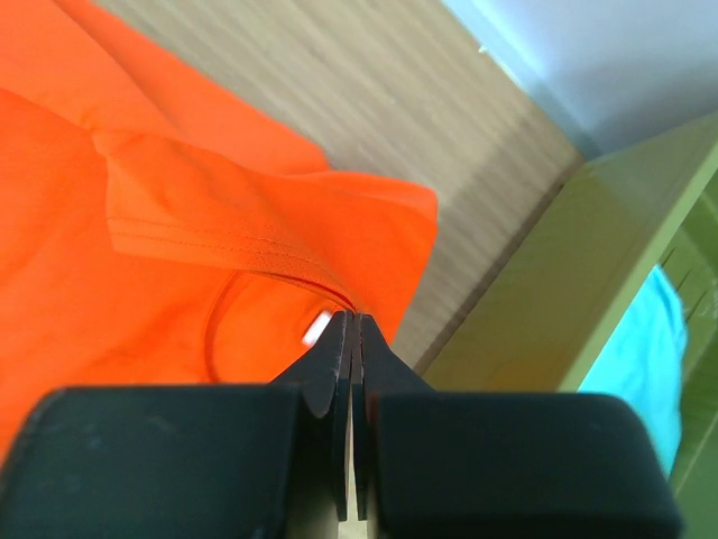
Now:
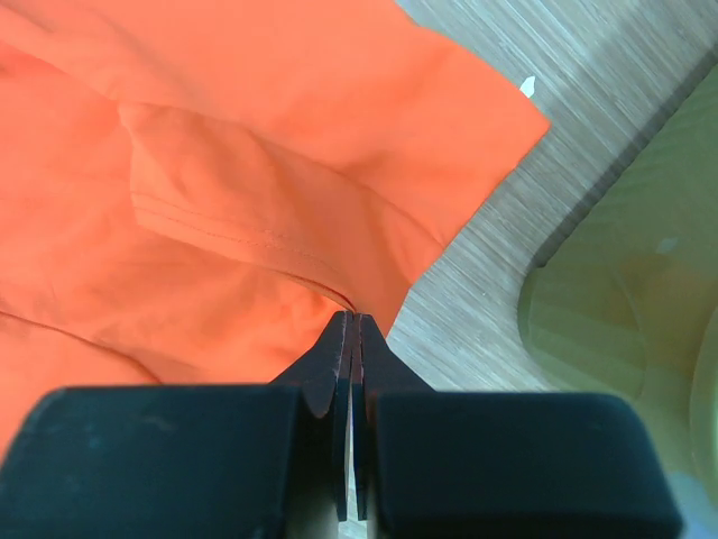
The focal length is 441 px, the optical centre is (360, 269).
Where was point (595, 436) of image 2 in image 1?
on the gripper
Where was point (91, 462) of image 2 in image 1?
on the gripper
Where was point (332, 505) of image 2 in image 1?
on the gripper
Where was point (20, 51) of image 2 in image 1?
out of view
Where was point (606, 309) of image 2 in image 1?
hidden
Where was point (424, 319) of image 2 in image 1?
hidden
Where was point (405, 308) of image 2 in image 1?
hidden
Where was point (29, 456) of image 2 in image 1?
on the gripper
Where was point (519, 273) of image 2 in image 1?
hidden
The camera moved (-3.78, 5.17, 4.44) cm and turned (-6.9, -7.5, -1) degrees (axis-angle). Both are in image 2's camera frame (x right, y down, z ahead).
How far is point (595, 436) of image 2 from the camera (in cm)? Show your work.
Same point in image 1: it moves with the camera, so can't triangulate
Depth by eye ≈ 3.2 cm
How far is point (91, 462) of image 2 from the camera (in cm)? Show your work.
Same point in image 1: it moves with the camera, so can't triangulate
Depth by eye ≈ 3.1 cm
